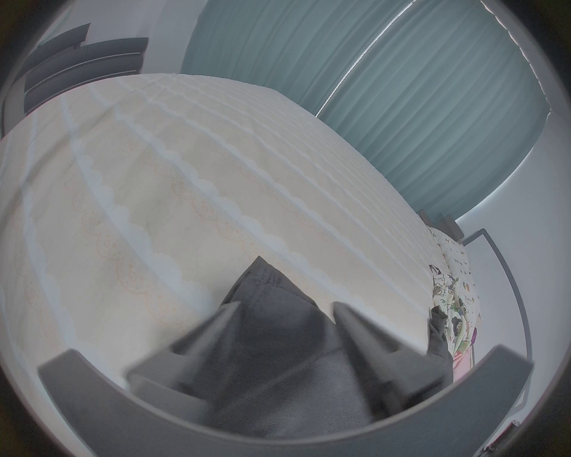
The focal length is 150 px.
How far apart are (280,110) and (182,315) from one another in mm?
627

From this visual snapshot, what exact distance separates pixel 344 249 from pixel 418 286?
275mm

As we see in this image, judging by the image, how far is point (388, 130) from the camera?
94.4cm

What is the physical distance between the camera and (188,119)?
18.2 cm

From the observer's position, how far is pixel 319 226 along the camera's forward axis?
0.19 m

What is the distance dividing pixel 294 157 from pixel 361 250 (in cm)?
20.0

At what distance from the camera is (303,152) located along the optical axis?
314 millimetres

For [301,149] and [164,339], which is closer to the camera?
[164,339]

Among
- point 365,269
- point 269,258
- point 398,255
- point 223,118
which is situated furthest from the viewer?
point 398,255

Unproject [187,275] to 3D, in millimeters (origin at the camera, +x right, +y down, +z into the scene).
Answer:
(-66, 32, 91)

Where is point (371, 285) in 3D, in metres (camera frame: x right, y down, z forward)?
(0.119, 0.079, 0.186)

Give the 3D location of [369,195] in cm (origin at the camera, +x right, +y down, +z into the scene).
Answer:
(24.8, -9.6, 40.8)

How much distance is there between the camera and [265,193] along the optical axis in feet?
0.58

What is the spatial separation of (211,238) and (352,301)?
15.8 cm

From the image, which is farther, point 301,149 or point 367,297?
point 301,149

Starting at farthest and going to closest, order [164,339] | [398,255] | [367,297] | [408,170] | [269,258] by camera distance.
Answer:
[408,170] > [398,255] > [367,297] > [269,258] > [164,339]

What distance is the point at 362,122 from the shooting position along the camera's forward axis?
38.95 inches

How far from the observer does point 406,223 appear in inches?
20.55

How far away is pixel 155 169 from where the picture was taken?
0.378 feet

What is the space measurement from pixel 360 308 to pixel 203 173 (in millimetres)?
229

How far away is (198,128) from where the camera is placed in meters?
0.18

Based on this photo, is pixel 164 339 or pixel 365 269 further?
pixel 365 269

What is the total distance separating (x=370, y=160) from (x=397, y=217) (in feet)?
3.06
